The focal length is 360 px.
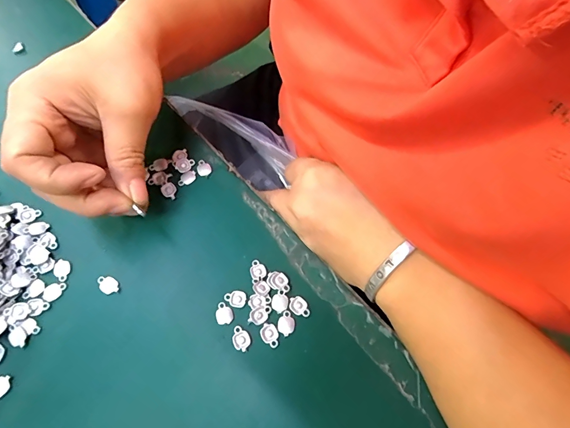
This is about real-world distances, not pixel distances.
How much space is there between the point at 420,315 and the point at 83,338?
0.620 ft

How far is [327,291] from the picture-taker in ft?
0.739

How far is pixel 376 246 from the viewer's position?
198mm

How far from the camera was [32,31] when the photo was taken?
319 millimetres

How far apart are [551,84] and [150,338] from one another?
0.222m

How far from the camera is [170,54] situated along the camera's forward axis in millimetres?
248

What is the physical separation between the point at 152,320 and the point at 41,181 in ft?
0.318

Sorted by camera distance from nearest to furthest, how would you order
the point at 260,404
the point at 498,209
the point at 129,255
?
the point at 498,209, the point at 260,404, the point at 129,255

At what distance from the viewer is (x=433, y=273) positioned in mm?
183

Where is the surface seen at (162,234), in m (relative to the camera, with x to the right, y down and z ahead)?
(-0.081, 0.013, 0.238)

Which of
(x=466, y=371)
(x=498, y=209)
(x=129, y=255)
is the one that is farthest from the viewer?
(x=129, y=255)

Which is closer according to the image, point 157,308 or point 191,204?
point 157,308

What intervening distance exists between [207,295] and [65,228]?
0.348 feet

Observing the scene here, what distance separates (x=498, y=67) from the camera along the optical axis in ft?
0.431

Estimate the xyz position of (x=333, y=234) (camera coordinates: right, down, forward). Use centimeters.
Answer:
(2.8, 1.2, 21.3)

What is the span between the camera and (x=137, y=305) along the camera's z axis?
218 mm

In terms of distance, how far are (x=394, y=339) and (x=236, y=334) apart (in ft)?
0.307

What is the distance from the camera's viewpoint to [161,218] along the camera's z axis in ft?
0.797

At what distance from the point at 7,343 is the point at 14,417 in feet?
0.130

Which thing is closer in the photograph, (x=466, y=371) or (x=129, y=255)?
(x=466, y=371)

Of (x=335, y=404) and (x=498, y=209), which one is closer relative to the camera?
(x=498, y=209)

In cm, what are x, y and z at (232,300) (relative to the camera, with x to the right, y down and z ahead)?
(-3.2, 5.2, 22.0)

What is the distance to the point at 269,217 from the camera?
0.805ft
